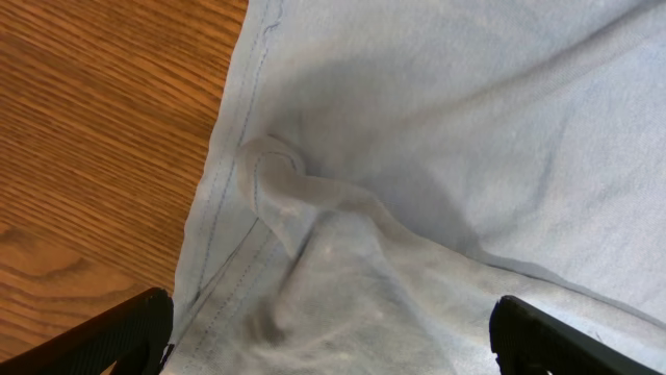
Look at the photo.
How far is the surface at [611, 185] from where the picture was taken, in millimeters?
157 mm.
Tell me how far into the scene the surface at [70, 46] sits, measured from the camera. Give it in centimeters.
Depth: 15.9 cm.
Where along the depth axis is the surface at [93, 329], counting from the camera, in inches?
That's 2.6 in.
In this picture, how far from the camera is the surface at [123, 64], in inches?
Depth: 6.3 in.
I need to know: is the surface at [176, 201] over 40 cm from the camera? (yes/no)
no
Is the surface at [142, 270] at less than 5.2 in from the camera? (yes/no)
no
